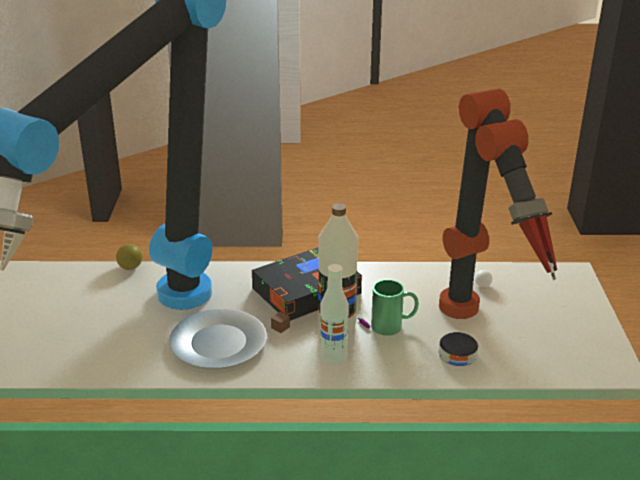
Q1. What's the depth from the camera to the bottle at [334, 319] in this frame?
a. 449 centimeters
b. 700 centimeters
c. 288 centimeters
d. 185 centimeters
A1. d.

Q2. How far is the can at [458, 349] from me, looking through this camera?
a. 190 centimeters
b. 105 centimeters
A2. a.

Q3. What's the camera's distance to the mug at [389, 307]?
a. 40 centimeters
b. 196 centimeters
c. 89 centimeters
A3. b.

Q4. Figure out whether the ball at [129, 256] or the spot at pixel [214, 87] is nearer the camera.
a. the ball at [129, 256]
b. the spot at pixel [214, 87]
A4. a.

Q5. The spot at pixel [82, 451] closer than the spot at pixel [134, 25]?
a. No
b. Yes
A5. b.

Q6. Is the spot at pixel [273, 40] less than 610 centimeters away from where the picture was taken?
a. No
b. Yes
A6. b.

